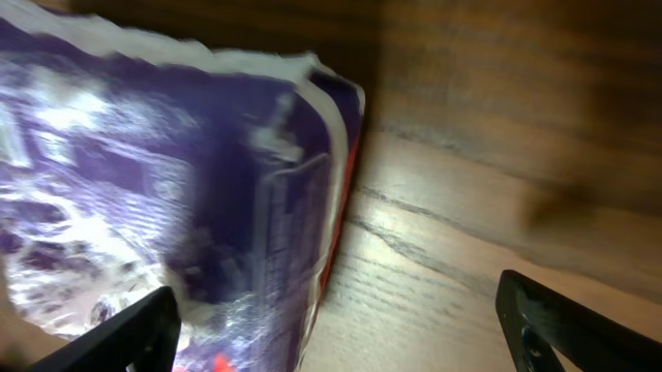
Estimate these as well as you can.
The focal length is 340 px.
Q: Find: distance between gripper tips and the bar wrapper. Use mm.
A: 59
